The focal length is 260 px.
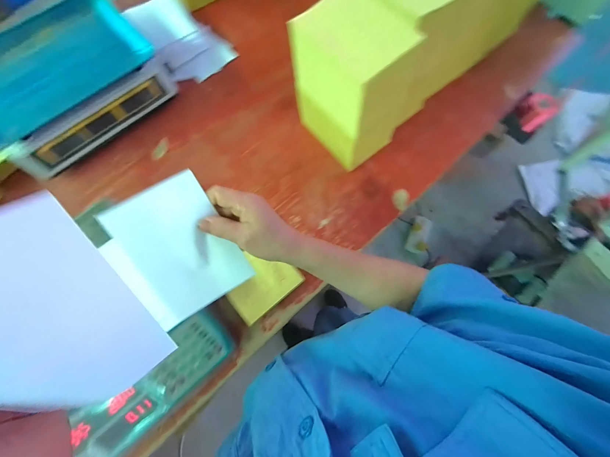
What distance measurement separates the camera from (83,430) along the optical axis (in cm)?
36.0

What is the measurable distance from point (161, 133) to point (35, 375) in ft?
1.709

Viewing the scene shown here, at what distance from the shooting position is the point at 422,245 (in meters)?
1.361

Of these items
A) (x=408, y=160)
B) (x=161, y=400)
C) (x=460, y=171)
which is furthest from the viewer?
(x=460, y=171)

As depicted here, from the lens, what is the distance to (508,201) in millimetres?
1457

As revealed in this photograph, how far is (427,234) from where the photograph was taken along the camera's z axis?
1369mm

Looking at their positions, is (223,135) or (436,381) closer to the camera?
(436,381)

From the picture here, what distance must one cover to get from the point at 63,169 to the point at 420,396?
702mm

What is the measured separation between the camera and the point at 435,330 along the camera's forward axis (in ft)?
0.760

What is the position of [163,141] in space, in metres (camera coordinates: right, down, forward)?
(-0.310, -0.190, 0.562)

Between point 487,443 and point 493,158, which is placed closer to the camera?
point 487,443

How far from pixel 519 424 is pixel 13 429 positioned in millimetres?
332

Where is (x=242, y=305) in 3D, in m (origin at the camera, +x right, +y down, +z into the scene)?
(-0.105, 0.129, 0.432)

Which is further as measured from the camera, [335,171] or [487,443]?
[335,171]

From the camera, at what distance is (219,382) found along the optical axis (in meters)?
0.438

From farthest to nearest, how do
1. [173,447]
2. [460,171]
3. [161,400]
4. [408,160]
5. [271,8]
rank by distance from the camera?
[460,171] → [173,447] → [271,8] → [408,160] → [161,400]

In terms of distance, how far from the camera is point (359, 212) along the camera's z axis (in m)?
0.511

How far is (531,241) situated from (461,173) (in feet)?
1.503

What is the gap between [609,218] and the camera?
83.2cm

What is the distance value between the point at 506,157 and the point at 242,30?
1.497 metres

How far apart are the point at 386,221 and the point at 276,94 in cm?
36.5

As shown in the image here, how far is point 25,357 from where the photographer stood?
0.573 ft

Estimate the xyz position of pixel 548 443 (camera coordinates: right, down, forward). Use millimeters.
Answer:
(137, 121, 145)
